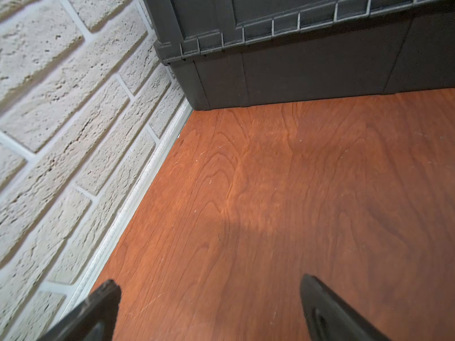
Prompt: Seen from my wrist camera, is the black toolbox at pixel (247, 52) above or below my line, and how far? [m] Answer in a sentence.
Response: In end-effector coordinates, the vertical delta from the gripper's pointing axis to the black toolbox at pixel (247, 52) is 0.107 m up.

Prompt: Can you confirm the black toolbox at pixel (247, 52) lies to the right of the end effector? Yes or no?
Response: Yes.

Prompt: Robot, how far forward along the tool axis is the black toolbox at pixel (247, 52) from your fingertips? [m] Answer in a sentence.
Response: Ignoring sideways offset, the black toolbox at pixel (247, 52) is ahead of the fingertips along the tool axis by 0.219 m.

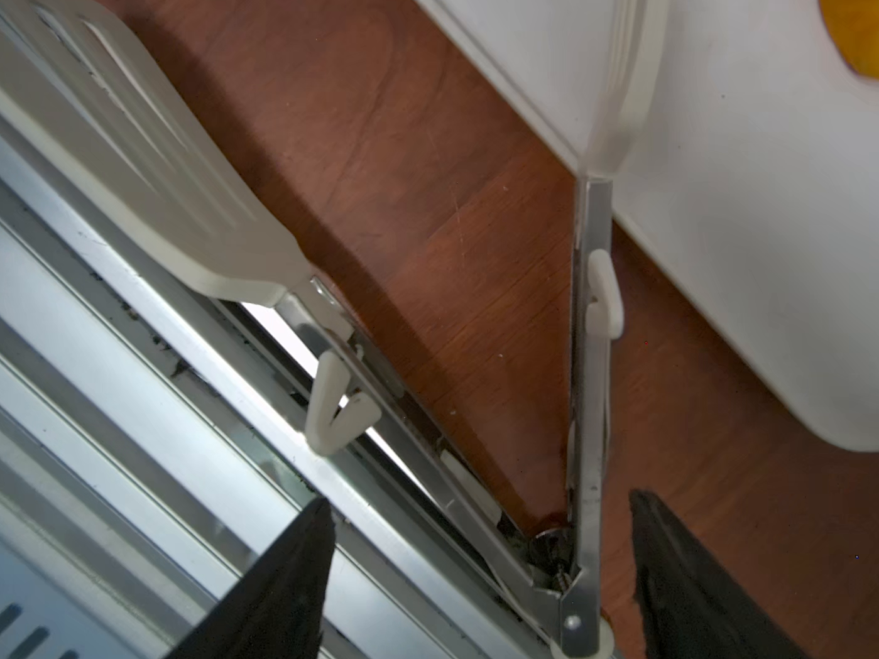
Prompt: Seen from my wrist camera, is the white tray at pixel (873, 226) above or below my line, and how far? [m] Answer in a sentence.
Response: In end-effector coordinates, the vertical delta from the gripper's pointing axis to the white tray at pixel (873, 226) is 0.039 m up.

Prompt: Can you confirm the white tray at pixel (873, 226) lies to the right of the end effector? Yes or no?
Response: Yes.

Prompt: Robot, how far forward along the tool axis is the white tray at pixel (873, 226) from your fingertips? [m] Answer in a sentence.
Response: Ignoring sideways offset, the white tray at pixel (873, 226) is ahead of the fingertips along the tool axis by 0.075 m.

